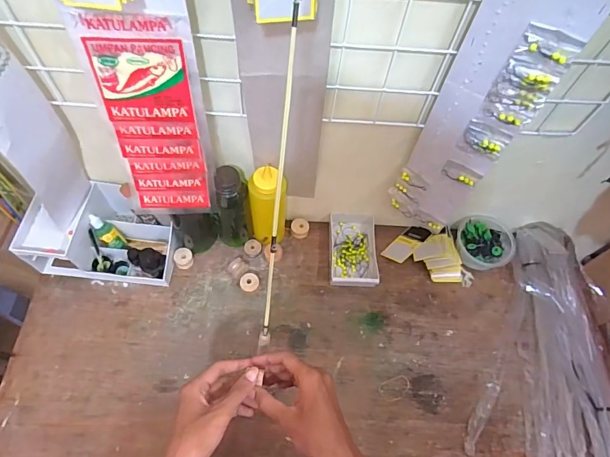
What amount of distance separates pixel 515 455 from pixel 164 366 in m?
0.561

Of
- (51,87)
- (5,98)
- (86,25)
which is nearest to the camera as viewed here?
(86,25)

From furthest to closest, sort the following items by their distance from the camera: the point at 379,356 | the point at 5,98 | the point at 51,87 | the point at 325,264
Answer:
the point at 325,264 → the point at 379,356 → the point at 51,87 → the point at 5,98

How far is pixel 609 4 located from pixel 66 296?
2.705 ft

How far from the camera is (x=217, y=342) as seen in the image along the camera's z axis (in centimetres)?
67.9

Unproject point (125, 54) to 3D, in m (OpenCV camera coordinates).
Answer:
(-0.188, -0.182, 0.421)

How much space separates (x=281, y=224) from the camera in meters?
0.739

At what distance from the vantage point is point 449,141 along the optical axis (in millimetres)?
522

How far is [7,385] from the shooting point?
622 millimetres

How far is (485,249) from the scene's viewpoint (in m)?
0.729

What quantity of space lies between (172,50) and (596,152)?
588mm

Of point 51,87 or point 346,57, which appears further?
point 51,87

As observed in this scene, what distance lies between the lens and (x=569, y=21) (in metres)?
0.357

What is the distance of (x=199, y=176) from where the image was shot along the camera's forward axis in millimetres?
566

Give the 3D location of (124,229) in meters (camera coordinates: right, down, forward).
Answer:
(-0.320, 0.003, 0.714)

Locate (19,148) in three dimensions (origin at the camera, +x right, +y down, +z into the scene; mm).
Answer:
(-347, -97, 488)

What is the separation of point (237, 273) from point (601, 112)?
1.891ft

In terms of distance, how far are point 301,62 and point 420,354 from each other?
19.90 inches

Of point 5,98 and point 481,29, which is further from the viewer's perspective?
point 5,98

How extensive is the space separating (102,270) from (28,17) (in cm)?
41.4

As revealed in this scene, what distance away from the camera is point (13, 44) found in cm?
45.9

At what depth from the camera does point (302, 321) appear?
0.698 meters

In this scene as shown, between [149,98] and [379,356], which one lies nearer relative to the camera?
[149,98]
